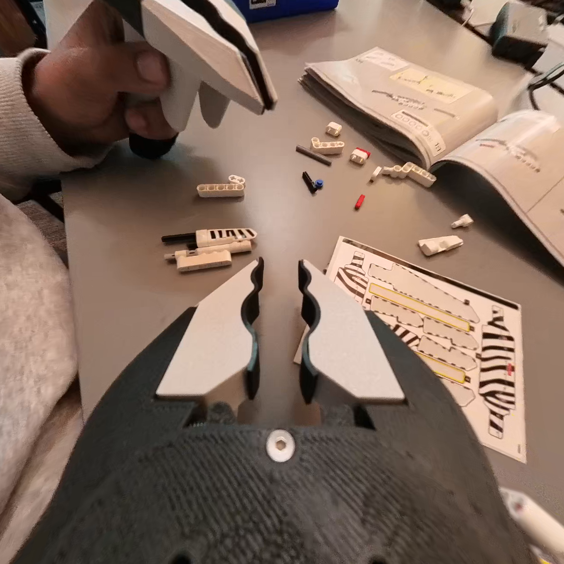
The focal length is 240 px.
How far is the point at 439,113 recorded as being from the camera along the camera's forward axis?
23.7cm

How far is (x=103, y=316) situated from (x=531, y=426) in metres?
0.28

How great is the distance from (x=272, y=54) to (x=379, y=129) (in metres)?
0.19

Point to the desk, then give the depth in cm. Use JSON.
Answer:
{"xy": [274, 213], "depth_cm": 20.4}

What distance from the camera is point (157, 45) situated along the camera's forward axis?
11.4 centimetres

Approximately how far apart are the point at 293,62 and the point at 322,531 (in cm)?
41.8

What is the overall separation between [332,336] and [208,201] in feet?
0.57

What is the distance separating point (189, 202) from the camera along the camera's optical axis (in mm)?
204

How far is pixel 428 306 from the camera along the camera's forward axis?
0.568 feet

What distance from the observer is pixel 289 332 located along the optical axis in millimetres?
163

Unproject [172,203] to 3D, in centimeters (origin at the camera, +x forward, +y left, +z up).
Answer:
(20.3, 9.3, 6.8)

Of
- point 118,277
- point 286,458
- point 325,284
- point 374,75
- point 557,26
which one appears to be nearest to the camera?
point 286,458

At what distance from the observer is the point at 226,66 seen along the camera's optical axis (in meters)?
0.11

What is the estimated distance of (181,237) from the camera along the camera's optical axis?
183 millimetres

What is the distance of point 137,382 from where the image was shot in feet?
0.22

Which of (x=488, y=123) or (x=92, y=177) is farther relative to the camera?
(x=488, y=123)

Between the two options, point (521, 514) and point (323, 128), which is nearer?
point (521, 514)

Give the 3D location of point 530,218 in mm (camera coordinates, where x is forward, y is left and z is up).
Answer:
(190, -200, 51)
